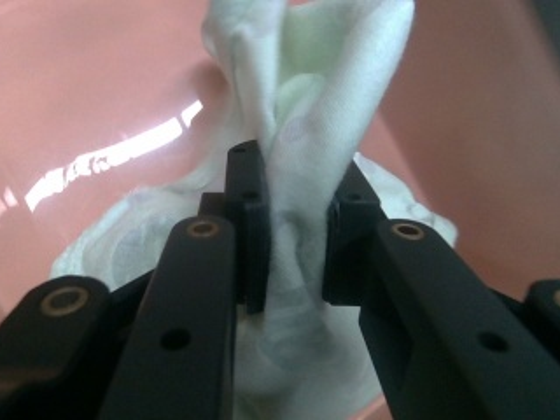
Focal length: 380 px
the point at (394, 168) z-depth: 17.6 centimeters
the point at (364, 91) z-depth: 8.6 centimeters
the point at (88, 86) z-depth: 14.4 centimeters
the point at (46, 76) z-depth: 14.0 centimeters
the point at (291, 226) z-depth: 9.2 centimeters
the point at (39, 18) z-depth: 14.0 centimeters
